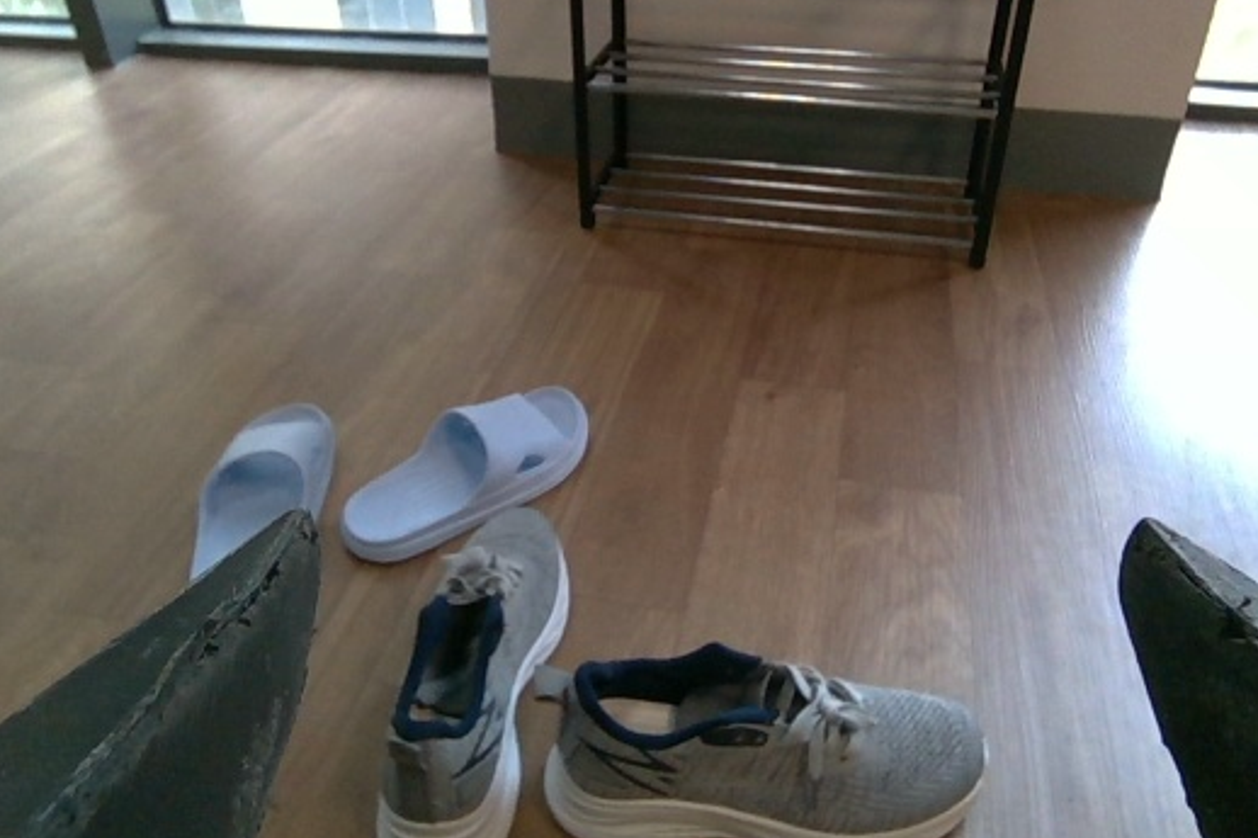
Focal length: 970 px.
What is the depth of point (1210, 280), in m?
1.12
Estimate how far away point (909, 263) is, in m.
1.16
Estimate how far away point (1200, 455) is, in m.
0.85
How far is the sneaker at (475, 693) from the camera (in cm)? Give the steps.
Physical span ≈ 7.0 cm
Opposite edges: (406, 675), (516, 704)
Span in the image = √((516 - 406)² + (704 - 675)²) = 114 px
Depth = focal length · physical span / span in the image = 970 · 7.0 / 114 = 59.6 cm
